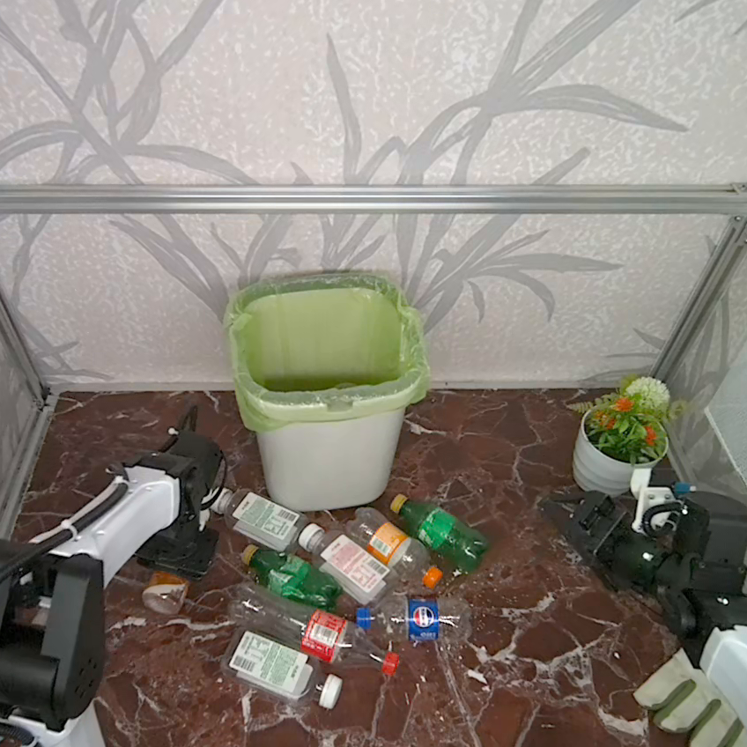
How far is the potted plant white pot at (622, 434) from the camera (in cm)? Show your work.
Endpoints: (575, 477), (670, 392)
Actual size ≈ 19.4 cm
Size in the image = sqrt((670 - 575)^2 + (477 - 392)^2) = 127 px
Focal length ≈ 650 px
Distance = focal length * actual size / size in the image = 650 * 19.4 / 127 = 99.3 cm
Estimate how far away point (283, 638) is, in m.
0.884
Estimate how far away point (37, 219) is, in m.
1.012
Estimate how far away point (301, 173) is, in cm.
96.4
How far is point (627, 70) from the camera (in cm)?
86.0
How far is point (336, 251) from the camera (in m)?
1.068
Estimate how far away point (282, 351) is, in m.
1.047
